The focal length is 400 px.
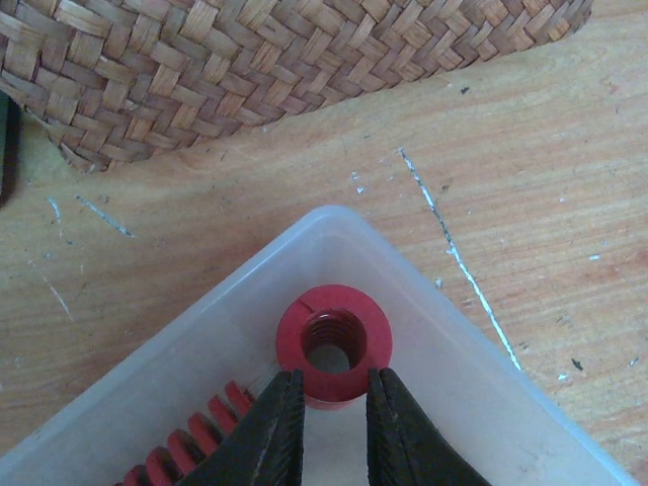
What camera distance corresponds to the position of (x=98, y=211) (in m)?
0.17

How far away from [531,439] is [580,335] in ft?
0.15

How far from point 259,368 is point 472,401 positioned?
3.16 inches

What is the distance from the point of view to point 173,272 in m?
0.16

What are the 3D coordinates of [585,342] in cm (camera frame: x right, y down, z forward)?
(10.1, 3.7, 15.4)

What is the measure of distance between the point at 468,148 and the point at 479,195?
0.086 ft

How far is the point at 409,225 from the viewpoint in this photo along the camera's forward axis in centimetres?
17.3

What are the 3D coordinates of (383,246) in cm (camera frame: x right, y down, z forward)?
(2.2, -0.1, 16.9)

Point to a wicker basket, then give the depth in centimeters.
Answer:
(254, 61), 14.9 centimeters

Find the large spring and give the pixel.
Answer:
(175, 452)

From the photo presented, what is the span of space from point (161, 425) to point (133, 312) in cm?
4.5

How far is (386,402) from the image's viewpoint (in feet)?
0.24

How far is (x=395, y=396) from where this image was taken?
7.4cm

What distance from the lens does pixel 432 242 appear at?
17.0cm

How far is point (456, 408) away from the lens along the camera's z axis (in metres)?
0.14

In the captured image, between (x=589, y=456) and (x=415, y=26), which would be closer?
(x=589, y=456)

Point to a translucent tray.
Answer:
[324, 217]

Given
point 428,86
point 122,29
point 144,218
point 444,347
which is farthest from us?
point 428,86

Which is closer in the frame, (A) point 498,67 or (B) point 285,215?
(B) point 285,215

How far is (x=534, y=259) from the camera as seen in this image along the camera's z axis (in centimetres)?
16.8
